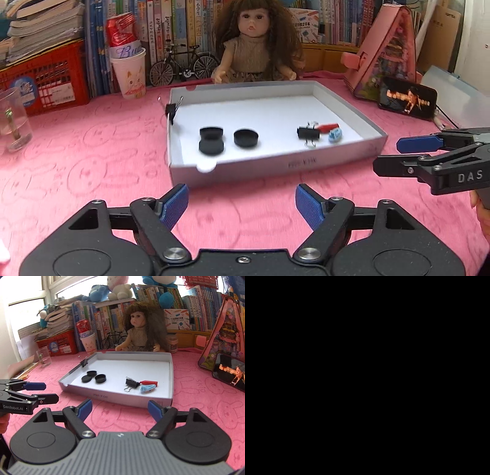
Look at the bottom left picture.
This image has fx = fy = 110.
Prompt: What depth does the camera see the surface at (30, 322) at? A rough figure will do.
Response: about 24 inches

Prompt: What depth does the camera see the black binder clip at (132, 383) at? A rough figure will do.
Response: about 11 inches

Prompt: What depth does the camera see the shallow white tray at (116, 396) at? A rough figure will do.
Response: about 9 inches

